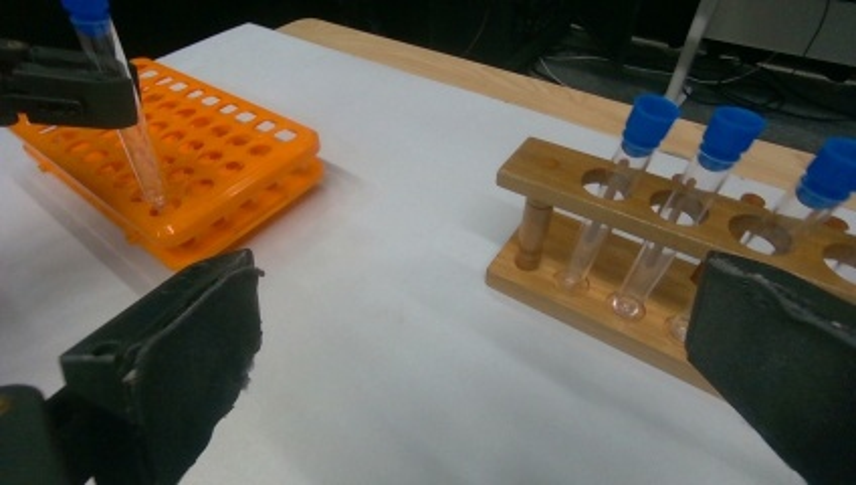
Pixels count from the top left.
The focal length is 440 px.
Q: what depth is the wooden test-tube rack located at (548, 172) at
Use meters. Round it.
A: The depth is 0.20 meters.
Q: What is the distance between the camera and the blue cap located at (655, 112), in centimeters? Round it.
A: About 16 centimeters.
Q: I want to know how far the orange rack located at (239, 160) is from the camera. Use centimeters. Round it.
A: The orange rack located at (239, 160) sits about 28 centimeters away.
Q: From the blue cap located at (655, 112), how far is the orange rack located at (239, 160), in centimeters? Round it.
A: That's roughly 24 centimeters.
